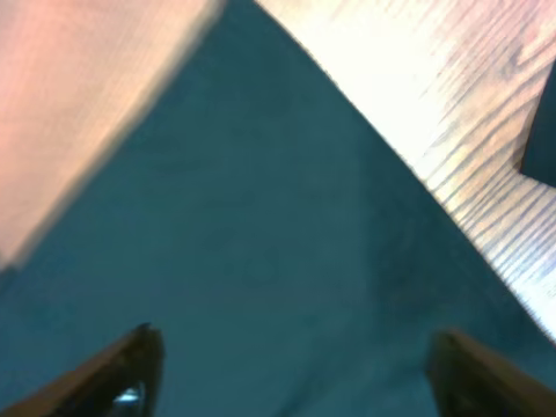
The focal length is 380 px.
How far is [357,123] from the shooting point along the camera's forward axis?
26.9 cm

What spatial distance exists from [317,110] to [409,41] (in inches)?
3.05

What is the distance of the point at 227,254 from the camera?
0.321 meters

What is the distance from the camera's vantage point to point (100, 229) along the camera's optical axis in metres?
0.366

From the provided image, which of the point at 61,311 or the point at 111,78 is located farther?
the point at 61,311

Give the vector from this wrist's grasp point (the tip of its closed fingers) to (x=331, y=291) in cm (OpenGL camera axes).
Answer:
(3.9, -3.0, -19.9)

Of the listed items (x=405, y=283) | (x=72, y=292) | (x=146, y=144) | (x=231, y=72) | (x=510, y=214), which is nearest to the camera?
(x=510, y=214)

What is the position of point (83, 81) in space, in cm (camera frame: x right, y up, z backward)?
(-17.7, 11.6, -34.9)

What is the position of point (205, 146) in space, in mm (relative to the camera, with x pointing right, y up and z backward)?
(-59, 51, -315)

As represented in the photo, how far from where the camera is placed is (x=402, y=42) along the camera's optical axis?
0.251 metres

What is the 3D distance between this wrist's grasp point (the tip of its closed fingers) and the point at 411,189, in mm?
196

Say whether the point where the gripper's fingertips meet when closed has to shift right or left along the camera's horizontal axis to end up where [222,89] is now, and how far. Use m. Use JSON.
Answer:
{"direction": "left", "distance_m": 0.048}

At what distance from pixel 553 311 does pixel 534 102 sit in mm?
138

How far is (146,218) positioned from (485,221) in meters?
0.277

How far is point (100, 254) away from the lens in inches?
14.59

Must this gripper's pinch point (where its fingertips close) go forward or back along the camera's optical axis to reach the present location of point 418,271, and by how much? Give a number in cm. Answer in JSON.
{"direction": "forward", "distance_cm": 17.4}

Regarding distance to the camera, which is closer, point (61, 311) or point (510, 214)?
point (510, 214)

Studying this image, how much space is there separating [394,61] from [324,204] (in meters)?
0.112

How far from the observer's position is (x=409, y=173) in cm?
26.1

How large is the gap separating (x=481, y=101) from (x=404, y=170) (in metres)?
0.066

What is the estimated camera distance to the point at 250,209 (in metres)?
0.308

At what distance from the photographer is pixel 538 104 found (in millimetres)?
228

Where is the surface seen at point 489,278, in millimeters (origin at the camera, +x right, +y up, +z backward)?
(146, -48, -252)

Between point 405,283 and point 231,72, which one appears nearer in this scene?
point 405,283

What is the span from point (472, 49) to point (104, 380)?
267 millimetres

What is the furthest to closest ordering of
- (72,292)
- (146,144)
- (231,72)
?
(72,292), (146,144), (231,72)

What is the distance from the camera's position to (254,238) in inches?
12.21
